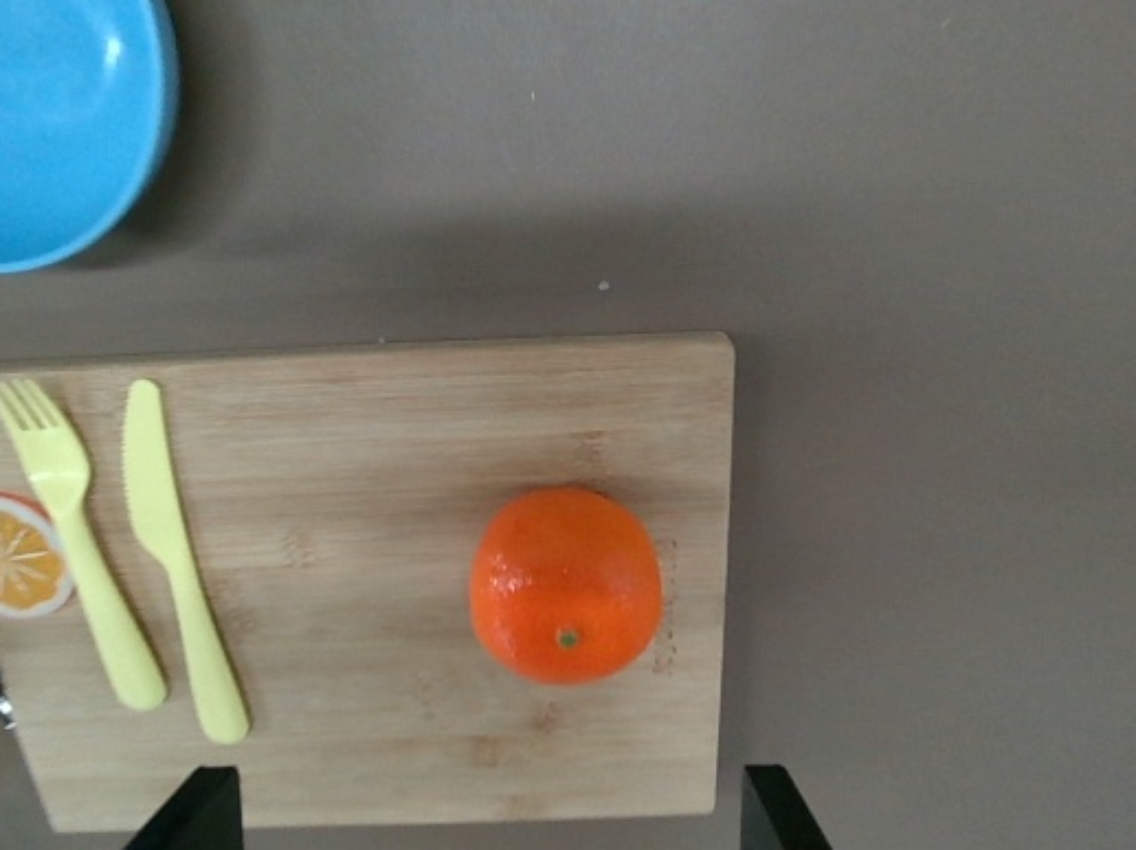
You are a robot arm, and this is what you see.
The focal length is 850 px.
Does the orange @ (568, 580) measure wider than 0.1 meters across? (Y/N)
N.
